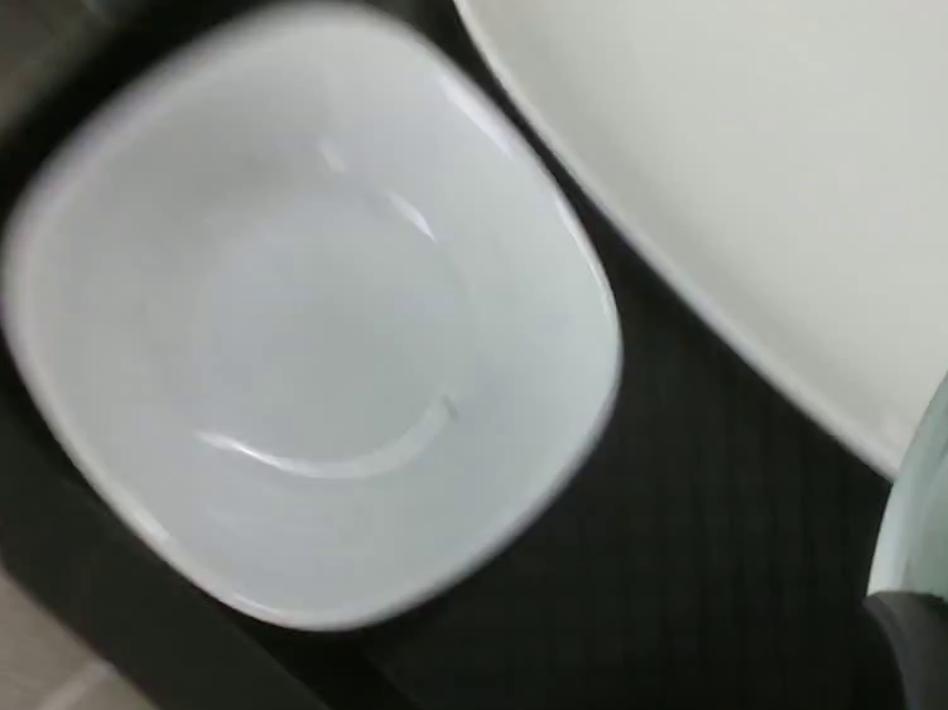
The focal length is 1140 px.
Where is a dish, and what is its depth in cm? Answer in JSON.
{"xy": [313, 324], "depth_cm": 27.9}
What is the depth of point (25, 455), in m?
0.252
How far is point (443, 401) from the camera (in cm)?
28.5
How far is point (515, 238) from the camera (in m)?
0.279
